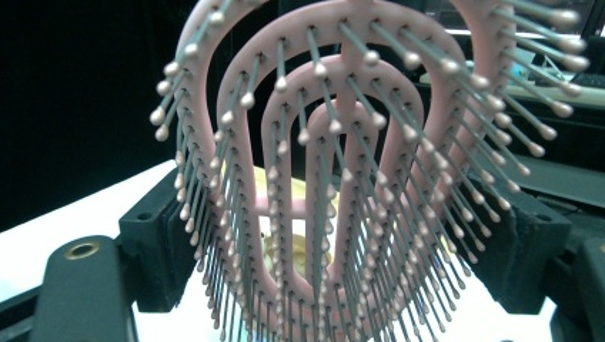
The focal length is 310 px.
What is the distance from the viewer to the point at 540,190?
140.4 cm

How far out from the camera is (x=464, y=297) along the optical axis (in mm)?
328

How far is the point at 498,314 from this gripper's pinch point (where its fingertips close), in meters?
0.304

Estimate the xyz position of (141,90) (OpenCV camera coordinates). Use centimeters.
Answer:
(-63.0, -31.6, 121.4)

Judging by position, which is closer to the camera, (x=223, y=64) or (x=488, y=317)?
(x=488, y=317)

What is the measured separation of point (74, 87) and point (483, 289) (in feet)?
4.023

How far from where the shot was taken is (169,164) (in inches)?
23.40

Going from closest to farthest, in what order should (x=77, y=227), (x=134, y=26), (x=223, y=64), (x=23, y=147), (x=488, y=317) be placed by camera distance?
(x=488, y=317), (x=77, y=227), (x=23, y=147), (x=134, y=26), (x=223, y=64)

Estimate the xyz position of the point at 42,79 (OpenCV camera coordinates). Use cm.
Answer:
(-78.6, -27.7, 93.0)

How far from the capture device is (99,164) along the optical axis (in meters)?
1.135

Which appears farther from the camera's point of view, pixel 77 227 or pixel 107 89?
pixel 107 89

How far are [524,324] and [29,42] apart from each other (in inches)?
50.09

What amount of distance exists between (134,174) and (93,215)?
36.25 inches

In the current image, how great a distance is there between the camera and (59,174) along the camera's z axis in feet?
3.374

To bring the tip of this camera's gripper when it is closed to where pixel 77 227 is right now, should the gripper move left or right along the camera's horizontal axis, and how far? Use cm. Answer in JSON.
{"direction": "left", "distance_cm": 31.3}

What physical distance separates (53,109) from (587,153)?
200.0 cm

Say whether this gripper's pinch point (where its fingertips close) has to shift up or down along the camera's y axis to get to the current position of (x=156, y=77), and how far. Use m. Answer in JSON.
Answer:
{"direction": "up", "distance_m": 0.385}

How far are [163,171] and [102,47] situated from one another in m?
0.779

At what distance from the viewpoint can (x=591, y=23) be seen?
1183 millimetres

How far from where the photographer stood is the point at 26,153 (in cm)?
93.9

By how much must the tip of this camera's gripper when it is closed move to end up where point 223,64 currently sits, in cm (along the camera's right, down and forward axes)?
(-35.7, -47.5, 125.6)

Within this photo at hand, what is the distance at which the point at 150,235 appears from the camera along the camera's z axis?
6.8 centimetres

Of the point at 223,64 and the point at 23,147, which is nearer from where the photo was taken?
the point at 23,147

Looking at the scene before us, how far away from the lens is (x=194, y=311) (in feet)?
1.006

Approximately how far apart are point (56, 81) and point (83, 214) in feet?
2.520

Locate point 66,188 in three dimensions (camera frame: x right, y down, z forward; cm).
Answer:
(-81.2, 6.3, 106.0)

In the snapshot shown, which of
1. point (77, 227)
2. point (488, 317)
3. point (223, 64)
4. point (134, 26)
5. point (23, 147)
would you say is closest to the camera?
point (488, 317)
